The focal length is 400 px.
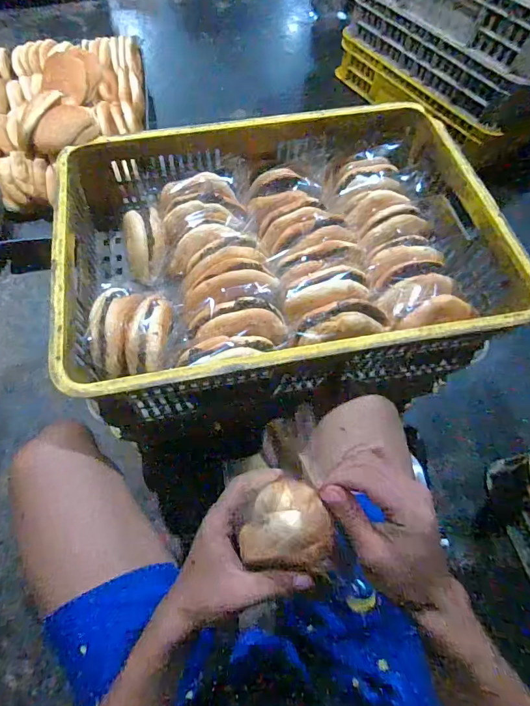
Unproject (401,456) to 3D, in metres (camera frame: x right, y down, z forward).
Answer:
(0.165, 0.122, 0.534)

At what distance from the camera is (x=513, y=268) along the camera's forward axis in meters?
0.554

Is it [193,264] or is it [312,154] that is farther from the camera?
[312,154]

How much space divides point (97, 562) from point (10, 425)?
0.492m

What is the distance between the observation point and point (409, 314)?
591mm

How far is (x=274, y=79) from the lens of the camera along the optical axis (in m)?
1.821

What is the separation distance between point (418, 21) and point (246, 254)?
1000 millimetres

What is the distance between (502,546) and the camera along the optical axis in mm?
850

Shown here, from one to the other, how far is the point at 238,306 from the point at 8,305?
26.78 inches

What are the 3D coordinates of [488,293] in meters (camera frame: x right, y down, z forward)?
(0.322, -0.094, 0.613)

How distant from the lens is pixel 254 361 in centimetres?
45.9

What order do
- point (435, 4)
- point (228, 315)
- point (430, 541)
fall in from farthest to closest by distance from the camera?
point (435, 4) > point (228, 315) > point (430, 541)

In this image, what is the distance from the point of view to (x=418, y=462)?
2.453 feet

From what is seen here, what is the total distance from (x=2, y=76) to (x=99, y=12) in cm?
81.7

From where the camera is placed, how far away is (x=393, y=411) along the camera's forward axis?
542mm

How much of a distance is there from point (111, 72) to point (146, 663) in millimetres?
1405

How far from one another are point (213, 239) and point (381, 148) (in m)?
0.357

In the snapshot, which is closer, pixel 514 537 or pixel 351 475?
pixel 351 475

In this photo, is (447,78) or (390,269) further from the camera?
(447,78)

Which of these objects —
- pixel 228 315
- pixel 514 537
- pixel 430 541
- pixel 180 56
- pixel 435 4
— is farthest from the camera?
pixel 180 56

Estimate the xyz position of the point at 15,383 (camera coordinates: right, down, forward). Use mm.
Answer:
(-557, 61, 849)

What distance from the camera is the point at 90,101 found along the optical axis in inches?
39.56

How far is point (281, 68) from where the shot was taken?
5.878 feet
